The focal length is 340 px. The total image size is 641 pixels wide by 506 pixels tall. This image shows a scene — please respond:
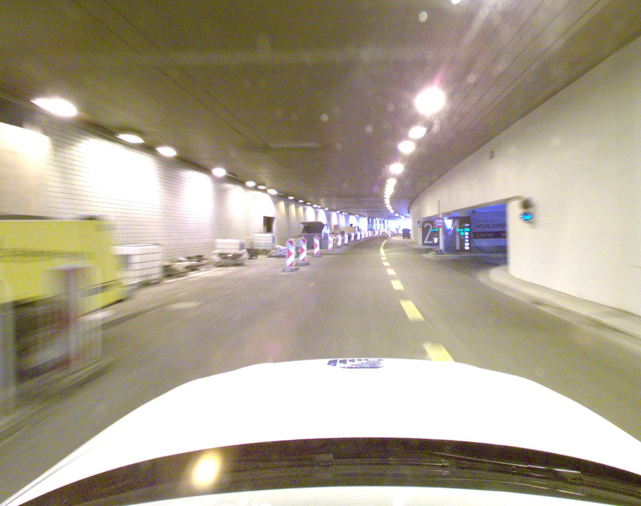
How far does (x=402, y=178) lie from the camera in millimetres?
18160

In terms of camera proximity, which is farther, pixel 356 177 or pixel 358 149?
pixel 356 177

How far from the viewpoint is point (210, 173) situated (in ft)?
55.2

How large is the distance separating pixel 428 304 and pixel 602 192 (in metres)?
3.76

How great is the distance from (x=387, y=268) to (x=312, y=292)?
580 cm

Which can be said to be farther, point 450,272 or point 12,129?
point 450,272

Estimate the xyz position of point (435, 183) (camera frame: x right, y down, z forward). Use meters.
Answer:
(7.21, -4.30, 20.67)

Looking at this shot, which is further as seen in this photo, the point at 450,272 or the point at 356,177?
the point at 356,177

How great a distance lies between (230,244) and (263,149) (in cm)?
572

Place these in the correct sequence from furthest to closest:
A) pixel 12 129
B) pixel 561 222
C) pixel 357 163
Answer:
pixel 357 163, pixel 12 129, pixel 561 222

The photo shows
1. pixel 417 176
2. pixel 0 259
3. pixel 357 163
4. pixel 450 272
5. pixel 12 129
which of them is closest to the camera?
pixel 0 259

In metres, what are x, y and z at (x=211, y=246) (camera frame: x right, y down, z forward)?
(-5.11, -0.33, 16.99)

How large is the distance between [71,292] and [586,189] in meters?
8.19

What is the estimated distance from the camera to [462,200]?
14.5 meters

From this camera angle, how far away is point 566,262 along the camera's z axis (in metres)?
6.97

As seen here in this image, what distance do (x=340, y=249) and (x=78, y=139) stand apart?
19082 mm

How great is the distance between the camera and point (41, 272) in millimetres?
4311

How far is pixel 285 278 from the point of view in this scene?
11.2 metres

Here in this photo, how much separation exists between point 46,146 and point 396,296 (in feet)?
29.0

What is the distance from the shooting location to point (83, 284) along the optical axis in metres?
3.84

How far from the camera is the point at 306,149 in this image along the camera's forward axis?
1250 centimetres

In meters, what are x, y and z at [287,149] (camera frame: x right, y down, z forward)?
(-1.16, -3.75, 12.54)

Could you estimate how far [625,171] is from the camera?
5.15 meters
